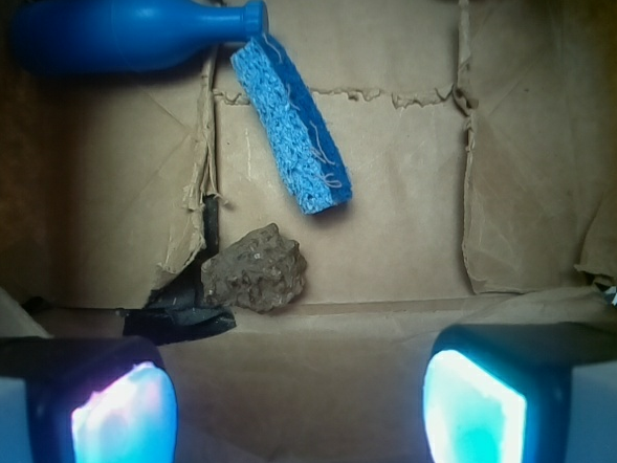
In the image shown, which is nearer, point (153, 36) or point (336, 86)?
point (153, 36)

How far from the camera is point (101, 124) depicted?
0.153m

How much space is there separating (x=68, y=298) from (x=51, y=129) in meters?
0.082

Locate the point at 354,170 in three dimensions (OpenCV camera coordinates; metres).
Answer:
(0.020, -0.026, 0.149)

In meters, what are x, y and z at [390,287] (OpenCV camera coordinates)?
(0.034, 0.024, 0.147)

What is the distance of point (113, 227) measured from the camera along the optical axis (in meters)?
0.151

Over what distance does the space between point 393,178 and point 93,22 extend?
0.137 meters

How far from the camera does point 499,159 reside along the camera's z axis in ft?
0.480

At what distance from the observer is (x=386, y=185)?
0.149 metres

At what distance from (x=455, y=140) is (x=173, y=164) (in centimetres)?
12.2

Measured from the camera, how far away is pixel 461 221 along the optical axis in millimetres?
148

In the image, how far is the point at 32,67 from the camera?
0.134m

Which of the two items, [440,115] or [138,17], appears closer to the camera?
[138,17]

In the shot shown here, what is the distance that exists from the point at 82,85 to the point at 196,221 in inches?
3.73

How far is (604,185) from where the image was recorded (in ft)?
0.455

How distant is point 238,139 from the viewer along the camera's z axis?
0.494 ft
